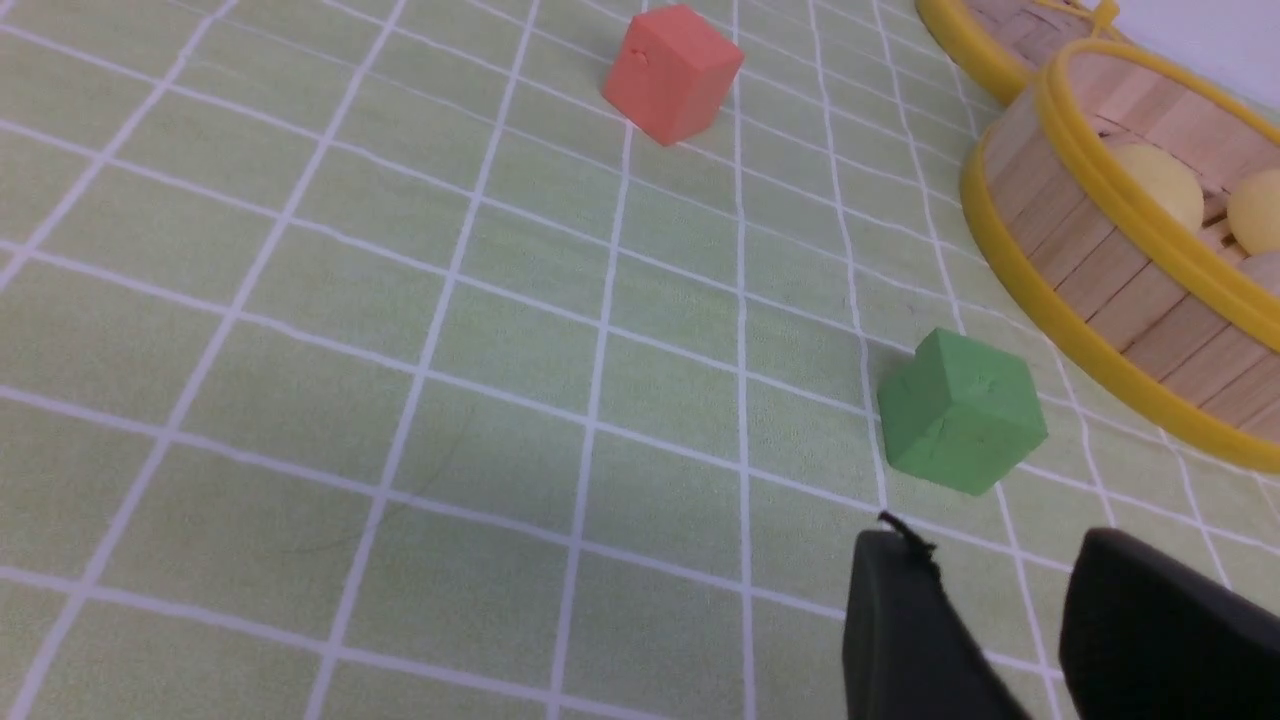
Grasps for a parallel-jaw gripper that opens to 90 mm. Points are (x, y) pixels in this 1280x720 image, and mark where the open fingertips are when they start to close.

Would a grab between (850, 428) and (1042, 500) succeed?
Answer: Yes

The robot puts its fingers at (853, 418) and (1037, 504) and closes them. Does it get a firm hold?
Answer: Yes

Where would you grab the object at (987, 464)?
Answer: [[847, 383], [1027, 469]]

